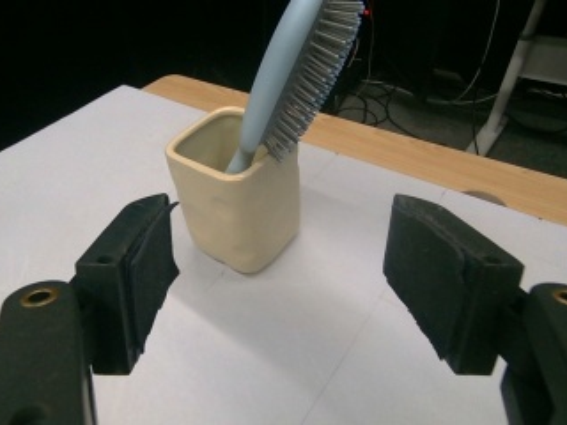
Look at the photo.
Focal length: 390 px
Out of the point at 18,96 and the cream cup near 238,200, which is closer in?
The nearer one is the cream cup near 238,200.
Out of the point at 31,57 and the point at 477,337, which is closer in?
The nearer one is the point at 477,337.
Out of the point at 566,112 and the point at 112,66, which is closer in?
The nearer one is the point at 112,66.
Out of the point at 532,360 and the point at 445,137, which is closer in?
The nearer one is the point at 532,360.
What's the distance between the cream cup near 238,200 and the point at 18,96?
About 107.5 cm apart.
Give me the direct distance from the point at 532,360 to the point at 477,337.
It comes to 1.0 cm.
